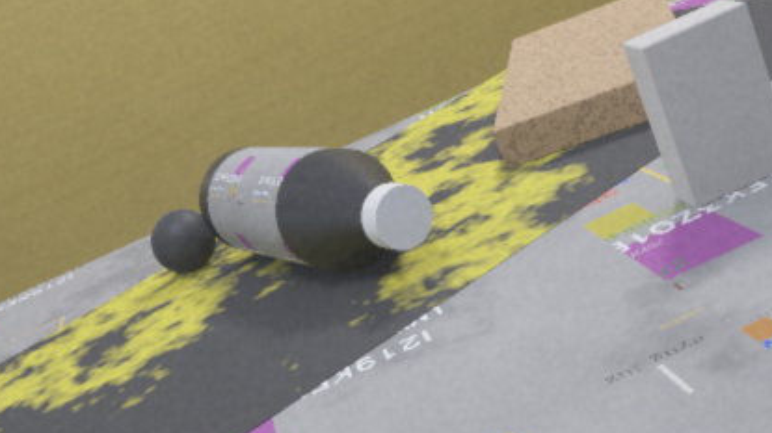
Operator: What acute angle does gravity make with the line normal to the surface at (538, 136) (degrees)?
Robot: 90
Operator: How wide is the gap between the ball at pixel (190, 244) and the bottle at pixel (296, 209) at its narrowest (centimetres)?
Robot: 1.2
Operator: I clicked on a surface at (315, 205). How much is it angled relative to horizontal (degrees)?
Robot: 59
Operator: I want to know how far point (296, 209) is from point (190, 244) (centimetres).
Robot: 14.7
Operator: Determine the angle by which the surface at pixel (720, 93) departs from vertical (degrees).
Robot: 0
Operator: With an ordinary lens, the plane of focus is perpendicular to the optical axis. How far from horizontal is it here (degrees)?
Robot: 74
